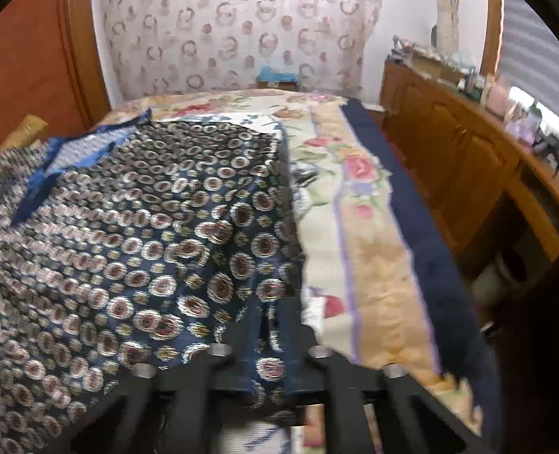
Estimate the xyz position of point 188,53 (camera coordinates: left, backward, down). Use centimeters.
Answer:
(71.4, -152.3, -144.0)

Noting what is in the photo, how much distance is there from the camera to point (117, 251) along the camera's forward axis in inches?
5.60

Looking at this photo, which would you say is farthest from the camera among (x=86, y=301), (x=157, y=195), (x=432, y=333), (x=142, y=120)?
(x=432, y=333)

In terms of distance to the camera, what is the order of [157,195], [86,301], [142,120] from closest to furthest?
1. [86,301]
2. [157,195]
3. [142,120]

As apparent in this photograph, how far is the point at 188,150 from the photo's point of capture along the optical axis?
226 mm

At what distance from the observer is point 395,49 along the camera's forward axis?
141.7 cm

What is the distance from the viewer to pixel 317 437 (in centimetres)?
24.5

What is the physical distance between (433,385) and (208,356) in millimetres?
423

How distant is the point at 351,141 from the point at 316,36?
4.291 ft

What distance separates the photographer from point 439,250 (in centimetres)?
50.6

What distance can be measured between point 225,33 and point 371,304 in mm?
2042

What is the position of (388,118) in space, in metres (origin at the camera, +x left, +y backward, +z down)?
(-0.891, -1.709, -0.889)

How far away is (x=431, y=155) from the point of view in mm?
1156

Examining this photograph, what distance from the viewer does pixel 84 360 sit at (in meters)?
0.09

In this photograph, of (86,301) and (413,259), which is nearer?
(86,301)

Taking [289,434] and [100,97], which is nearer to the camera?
[289,434]

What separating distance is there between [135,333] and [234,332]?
0.202 ft

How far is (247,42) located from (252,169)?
1934mm

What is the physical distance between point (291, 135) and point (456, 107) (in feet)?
2.90

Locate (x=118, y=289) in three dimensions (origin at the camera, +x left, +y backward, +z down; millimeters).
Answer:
(97, -122, 37)

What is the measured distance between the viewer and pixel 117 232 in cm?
15.4

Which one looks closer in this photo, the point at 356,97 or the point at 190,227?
the point at 190,227

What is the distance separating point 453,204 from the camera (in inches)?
38.69
